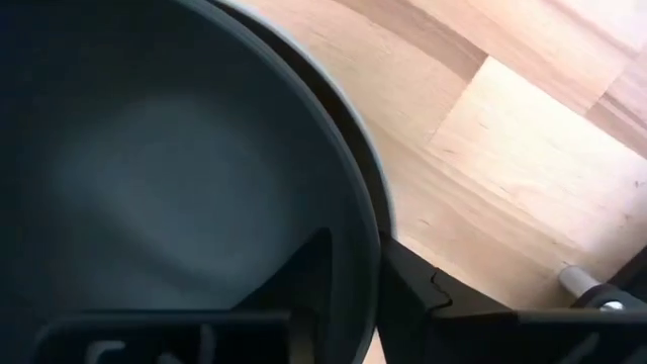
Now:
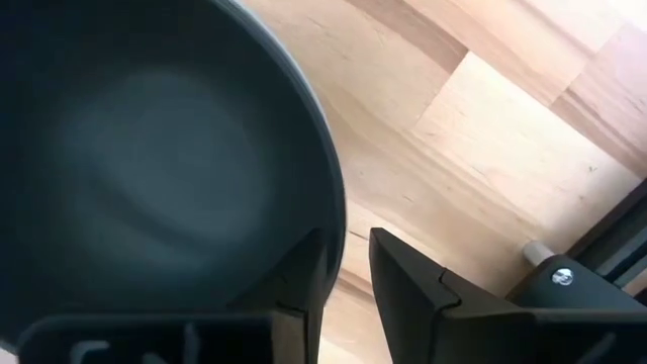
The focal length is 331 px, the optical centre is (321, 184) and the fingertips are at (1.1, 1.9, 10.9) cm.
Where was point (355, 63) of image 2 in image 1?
[360, 74]
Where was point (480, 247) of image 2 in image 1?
[509, 273]
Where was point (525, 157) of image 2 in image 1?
[558, 172]
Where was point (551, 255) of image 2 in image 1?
[595, 284]
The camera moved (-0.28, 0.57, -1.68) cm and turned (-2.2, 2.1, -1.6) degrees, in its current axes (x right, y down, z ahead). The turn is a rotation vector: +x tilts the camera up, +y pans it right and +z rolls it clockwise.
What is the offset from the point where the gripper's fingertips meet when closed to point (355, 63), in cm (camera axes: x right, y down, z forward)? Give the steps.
In image 1: (360, 74)
Lens distortion: small
Without the rotation = (360, 74) rotated by (2.2, -2.1, 1.6) degrees = (351, 61)
Shift in x = 351 - 355 = -4 px, too small to triangulate
Depth ≈ 15.7 cm
Right of the camera = (x - centre x) * depth / focal length = (355 - 321) * 15.7 / 331 = 1.6 cm
Down from the camera = (y - centre y) * depth / focal length = (63 - 184) * 15.7 / 331 = -5.7 cm
From the fingertips = (right, down, depth) - fingertips = (1.6, -5.7, 15.7) - (1.1, 1.9, 10.9) = (0.5, -7.6, 4.8) cm
Between the fingers? no
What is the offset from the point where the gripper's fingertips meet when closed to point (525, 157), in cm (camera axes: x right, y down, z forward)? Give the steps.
In image 1: (558, 172)
Lens distortion: small, but the shift is too small to rely on once the turn is undone
Depth ≈ 16.9 cm
Right of the camera = (x - centre x) * depth / focal length = (525 - 321) * 16.9 / 331 = 10.4 cm
Down from the camera = (y - centre y) * depth / focal length = (157 - 184) * 16.9 / 331 = -1.4 cm
From the fingertips = (right, down, depth) - fingertips = (10.4, -1.4, 16.9) - (1.1, 1.9, 10.9) = (9.3, -3.3, 6.0) cm
Between the fingers? no
